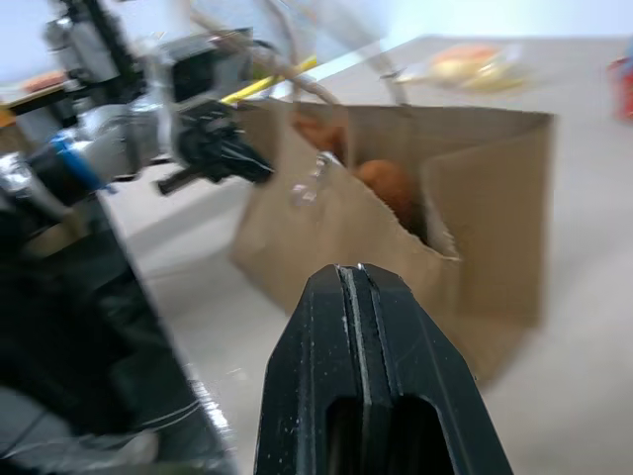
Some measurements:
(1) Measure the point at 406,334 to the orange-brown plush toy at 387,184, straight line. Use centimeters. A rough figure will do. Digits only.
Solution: 18
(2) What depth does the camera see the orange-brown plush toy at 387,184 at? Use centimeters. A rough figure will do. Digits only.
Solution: 24
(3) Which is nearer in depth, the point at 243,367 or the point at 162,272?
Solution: point at 243,367
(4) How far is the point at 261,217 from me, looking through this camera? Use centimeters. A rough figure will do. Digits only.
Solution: 31
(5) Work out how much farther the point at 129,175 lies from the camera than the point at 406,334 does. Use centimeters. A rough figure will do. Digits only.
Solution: 27
